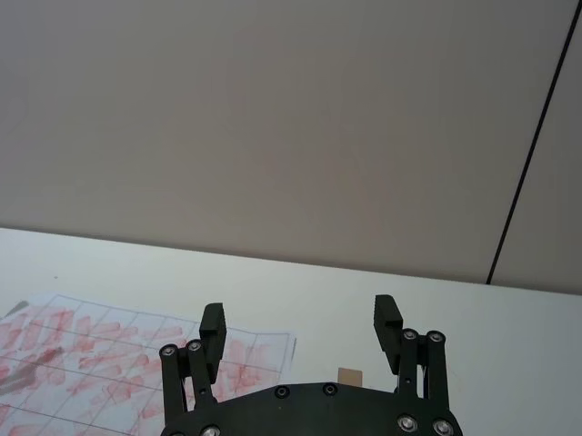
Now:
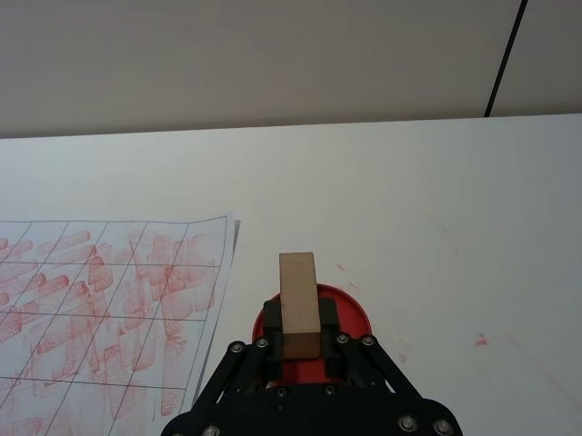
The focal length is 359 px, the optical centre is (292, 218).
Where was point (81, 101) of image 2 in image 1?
[185, 225]
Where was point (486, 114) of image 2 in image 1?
[488, 282]
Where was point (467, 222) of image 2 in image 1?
[469, 367]
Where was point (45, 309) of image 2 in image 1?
[148, 383]
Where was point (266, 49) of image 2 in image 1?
[328, 214]
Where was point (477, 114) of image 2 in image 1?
[480, 281]
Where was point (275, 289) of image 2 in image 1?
hidden
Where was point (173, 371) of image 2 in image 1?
out of view
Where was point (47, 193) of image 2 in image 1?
[152, 291]
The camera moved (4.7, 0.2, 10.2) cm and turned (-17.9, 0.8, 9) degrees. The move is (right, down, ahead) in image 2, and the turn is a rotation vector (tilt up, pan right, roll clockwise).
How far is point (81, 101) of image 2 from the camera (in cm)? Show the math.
In image 1: (185, 225)
Lens distortion: small
Corrected for the turn = (185, 225) rotated by (17.9, -0.8, -9) degrees = (169, 128)
Disparity in x = 169 - 81 = 88 px
Pixels from centre = 169 - 292 = -123 px
Depth = (focal length * move right - pixels from centre * move ahead) / disparity = (359 * 4.7 - (-123) * 10.2) / 88 = (1687.3 - (-1254.6)) / 88 = 2941.9 / 88 = 33.4 cm
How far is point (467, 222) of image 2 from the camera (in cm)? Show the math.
In image 1: (469, 367)
Lens distortion: small
Corrected for the turn = (469, 367) rotated by (17.9, -0.8, -9) degrees = (463, 221)
Disparity in x = 463 - 467 = -4 px, too small to triangulate
Estimated depth: about 24.8 cm
